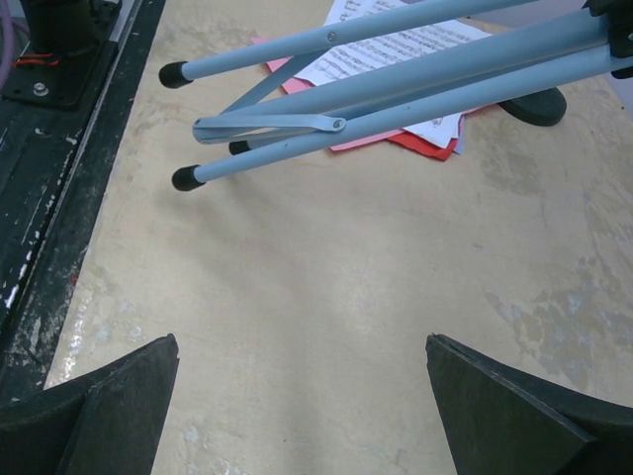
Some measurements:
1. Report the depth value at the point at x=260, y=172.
Depth: 444 millimetres.
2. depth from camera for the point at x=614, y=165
Maybe 582 millimetres.
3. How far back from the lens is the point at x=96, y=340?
316 millimetres or so.
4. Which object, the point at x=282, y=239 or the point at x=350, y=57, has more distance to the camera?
Farther: the point at x=350, y=57
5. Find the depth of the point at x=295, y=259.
Its depth is about 392 millimetres.
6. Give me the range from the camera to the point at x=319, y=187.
448 millimetres, roughly.
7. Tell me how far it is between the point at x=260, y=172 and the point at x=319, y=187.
Around 63 millimetres.
